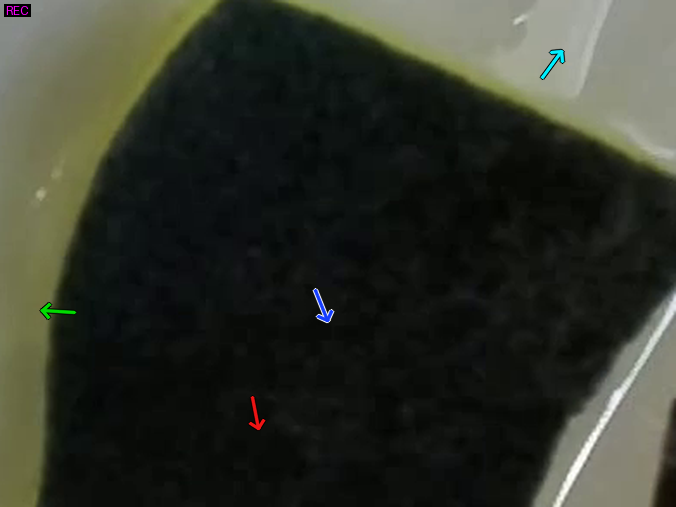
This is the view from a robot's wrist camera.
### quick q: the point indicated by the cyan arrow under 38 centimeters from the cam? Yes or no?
yes

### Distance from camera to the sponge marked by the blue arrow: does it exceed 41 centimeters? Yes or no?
no

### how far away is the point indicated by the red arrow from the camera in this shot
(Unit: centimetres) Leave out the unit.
17.8

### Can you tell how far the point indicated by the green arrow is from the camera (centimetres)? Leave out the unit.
17.2

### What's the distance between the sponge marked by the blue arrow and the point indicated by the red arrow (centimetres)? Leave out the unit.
1.8

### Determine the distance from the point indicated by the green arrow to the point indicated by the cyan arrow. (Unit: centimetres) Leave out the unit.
7.8

